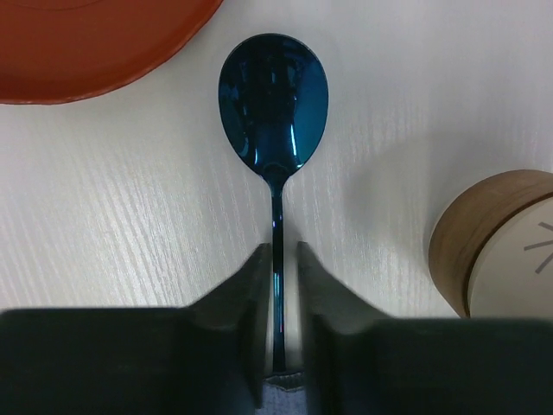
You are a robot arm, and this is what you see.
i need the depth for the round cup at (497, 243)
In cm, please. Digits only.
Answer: 10.4
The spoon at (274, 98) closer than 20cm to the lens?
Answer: yep
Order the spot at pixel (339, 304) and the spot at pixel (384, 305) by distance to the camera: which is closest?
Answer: spot at pixel (339, 304)
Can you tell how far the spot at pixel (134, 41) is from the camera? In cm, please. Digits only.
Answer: 11.7
